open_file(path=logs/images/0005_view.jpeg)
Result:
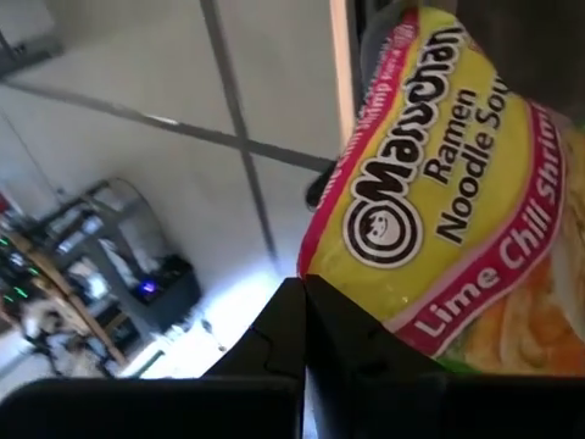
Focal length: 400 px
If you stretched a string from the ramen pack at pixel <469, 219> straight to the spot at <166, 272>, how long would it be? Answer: Looks like 3.31 metres.
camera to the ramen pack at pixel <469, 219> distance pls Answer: It's about 0.12 metres away.
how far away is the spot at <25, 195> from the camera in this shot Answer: 3.72 metres.
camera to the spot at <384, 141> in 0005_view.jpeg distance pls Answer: Estimated at 0.13 metres.
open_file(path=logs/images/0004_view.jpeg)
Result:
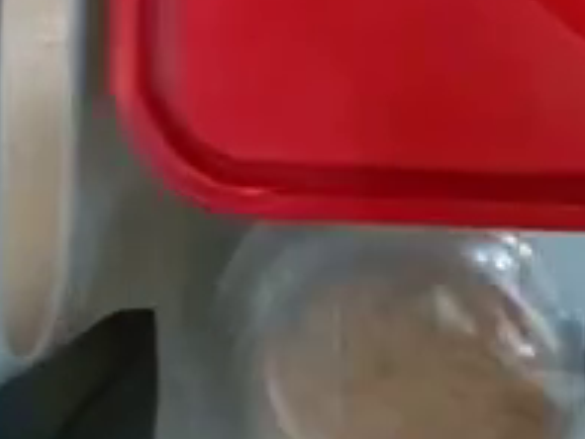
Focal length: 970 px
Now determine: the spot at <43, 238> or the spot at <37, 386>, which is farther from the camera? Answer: The spot at <43, 238> is deeper.
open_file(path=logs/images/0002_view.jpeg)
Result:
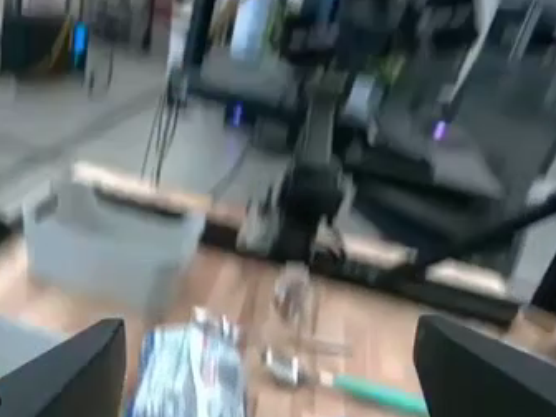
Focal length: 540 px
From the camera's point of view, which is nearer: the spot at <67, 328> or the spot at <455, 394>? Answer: The spot at <455, 394> is closer.
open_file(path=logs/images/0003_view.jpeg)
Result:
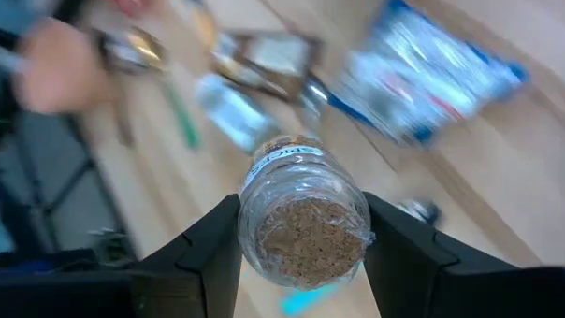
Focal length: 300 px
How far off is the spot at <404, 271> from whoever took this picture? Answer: 0.07 metres from the camera.
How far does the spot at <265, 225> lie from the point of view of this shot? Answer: Estimated at 0.08 metres.
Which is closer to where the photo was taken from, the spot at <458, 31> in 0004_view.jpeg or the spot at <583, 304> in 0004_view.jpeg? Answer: Closer: the spot at <458, 31> in 0004_view.jpeg
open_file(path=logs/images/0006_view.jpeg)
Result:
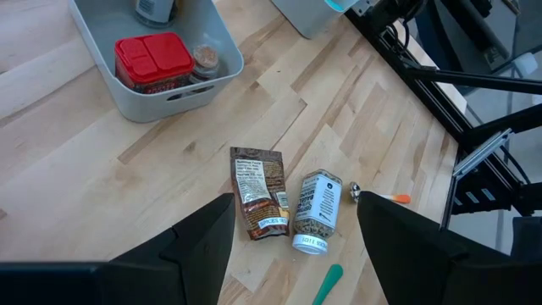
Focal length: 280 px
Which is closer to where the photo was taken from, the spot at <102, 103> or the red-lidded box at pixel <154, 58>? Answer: The red-lidded box at pixel <154, 58> is nearer the lens.
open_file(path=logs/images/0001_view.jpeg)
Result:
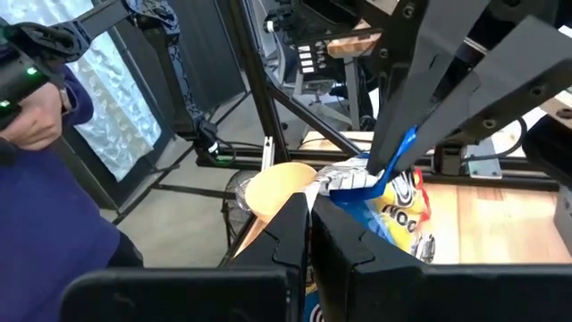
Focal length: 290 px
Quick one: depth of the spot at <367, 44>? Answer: It's 1.49 metres away.
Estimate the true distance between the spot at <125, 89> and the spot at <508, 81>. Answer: Estimated: 2.77 metres.
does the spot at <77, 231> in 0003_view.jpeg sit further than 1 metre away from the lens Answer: yes
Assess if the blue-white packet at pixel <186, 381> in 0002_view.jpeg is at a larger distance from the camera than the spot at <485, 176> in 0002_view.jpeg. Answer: no
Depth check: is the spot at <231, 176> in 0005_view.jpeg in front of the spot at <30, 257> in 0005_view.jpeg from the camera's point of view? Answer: yes
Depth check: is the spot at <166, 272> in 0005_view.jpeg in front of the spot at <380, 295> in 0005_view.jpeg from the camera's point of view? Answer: no
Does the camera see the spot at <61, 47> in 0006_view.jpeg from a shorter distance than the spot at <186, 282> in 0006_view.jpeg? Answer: no
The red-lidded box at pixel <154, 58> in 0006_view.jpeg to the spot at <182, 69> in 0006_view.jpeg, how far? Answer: About 0.03 metres.
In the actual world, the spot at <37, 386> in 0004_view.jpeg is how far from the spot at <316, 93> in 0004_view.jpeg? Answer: Roughly 0.04 metres in a straight line.
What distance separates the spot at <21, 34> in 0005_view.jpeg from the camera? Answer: The camera is 2.26 metres from the spot at <21, 34> in 0005_view.jpeg.
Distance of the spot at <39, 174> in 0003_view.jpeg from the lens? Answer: The depth is 2.20 metres.
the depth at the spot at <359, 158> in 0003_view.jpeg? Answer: 0.32 metres or so.
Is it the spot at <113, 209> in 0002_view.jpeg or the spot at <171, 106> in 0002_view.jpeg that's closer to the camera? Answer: I'd say the spot at <113, 209> in 0002_view.jpeg.
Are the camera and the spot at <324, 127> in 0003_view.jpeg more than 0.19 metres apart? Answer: yes
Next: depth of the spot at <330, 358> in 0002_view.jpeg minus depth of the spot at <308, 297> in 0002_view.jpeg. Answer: Just about -0.12 metres.
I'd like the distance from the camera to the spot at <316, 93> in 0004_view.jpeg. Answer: 0.08 metres or so.
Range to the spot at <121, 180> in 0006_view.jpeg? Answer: I'd say 0.29 metres.
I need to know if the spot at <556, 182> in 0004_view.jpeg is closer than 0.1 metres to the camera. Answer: yes
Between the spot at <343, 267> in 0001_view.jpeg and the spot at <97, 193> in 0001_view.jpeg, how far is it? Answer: Estimated: 2.49 metres.
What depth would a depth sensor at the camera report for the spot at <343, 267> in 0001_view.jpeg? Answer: The camera is 0.06 metres from the spot at <343, 267> in 0001_view.jpeg.
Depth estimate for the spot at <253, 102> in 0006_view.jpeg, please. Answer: The camera is 0.41 metres from the spot at <253, 102> in 0006_view.jpeg.
